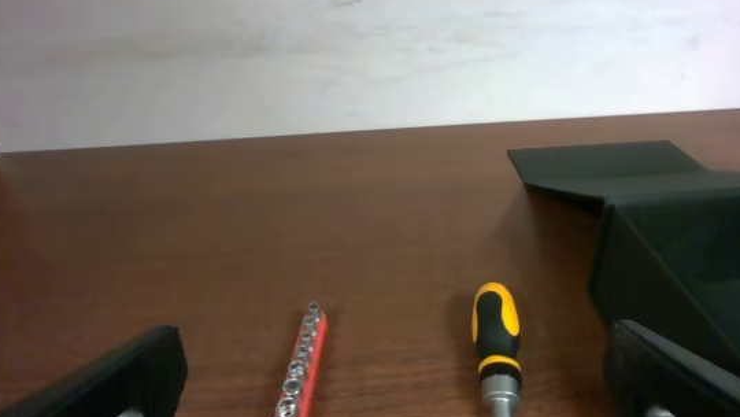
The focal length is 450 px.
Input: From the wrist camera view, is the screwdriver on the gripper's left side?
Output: No
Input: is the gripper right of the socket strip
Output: Yes
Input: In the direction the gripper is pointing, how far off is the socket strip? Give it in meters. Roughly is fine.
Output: 0.11
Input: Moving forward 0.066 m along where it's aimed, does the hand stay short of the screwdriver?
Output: Yes
